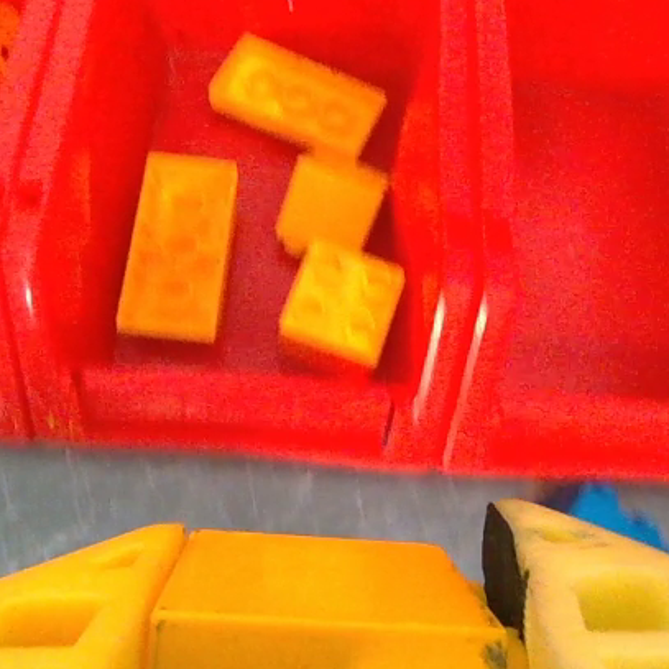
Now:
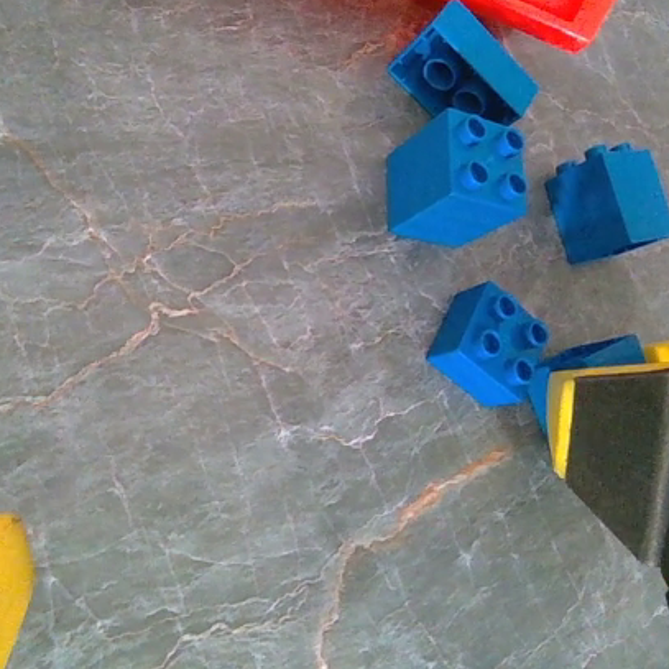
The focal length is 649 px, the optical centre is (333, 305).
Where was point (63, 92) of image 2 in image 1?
hidden
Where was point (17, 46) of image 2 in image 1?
hidden
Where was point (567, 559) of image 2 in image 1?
out of view
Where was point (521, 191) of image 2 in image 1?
out of view
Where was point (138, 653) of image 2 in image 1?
out of view
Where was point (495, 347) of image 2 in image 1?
out of view
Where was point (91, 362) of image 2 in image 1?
out of view
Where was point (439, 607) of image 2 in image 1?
out of view
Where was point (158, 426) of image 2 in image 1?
out of view
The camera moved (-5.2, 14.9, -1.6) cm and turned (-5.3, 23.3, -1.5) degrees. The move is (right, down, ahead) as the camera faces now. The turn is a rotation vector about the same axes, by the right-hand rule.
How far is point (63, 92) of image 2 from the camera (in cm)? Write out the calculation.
Match in image 1: hidden, so can't triangulate
Depth by eye ≈ 19.2 cm
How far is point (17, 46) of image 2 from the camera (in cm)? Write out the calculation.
Match in image 1: hidden, so can't triangulate
Depth by eye ≈ 18.9 cm
